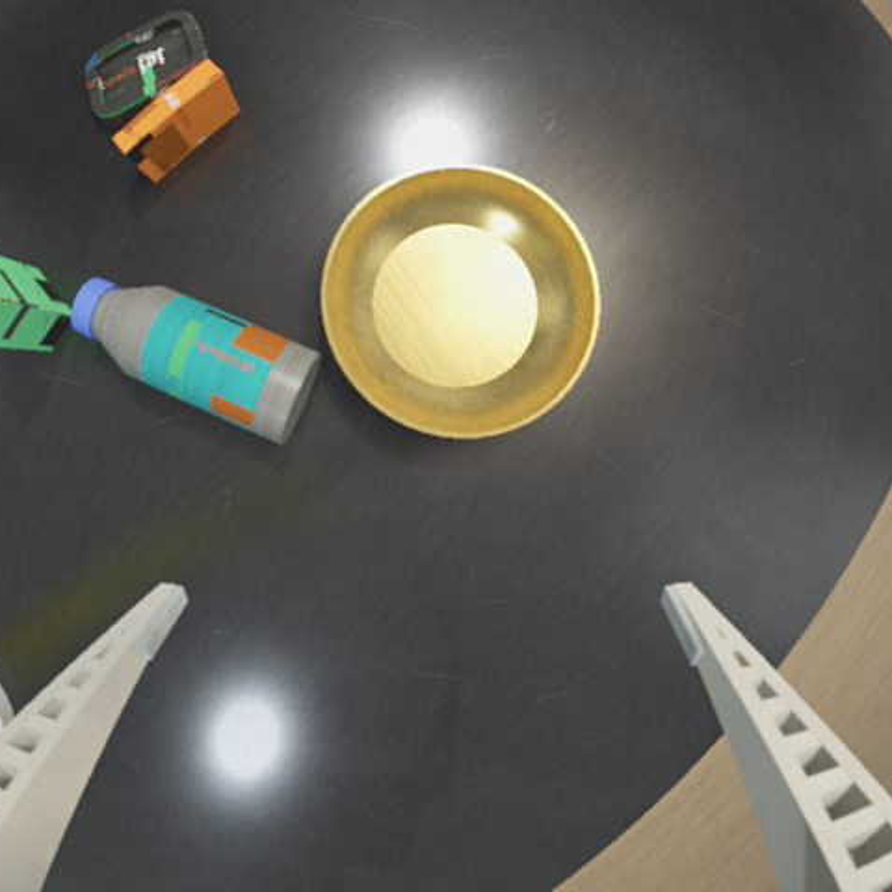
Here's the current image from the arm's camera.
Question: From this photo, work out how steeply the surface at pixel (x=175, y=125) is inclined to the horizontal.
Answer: Around 89°.

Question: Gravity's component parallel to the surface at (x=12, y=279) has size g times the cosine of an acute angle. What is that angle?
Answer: Around 0°.

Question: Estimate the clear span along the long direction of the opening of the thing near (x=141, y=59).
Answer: Around 61 millimeters.

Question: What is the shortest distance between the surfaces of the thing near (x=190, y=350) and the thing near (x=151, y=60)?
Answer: Around 105 millimeters.

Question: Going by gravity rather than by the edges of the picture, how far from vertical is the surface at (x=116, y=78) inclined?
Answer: Around 90°.

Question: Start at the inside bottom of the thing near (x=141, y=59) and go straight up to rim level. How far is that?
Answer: Around 8 millimeters.

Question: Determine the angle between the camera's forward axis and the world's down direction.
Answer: Around 11°.

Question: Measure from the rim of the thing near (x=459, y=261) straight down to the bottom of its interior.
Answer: Around 30 millimeters.

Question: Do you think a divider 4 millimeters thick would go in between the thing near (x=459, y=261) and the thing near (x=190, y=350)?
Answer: Yes.

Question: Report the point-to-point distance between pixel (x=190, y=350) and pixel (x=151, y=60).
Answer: Around 202 millimeters.

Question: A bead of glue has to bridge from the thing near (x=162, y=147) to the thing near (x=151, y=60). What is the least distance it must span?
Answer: Around 22 millimeters.

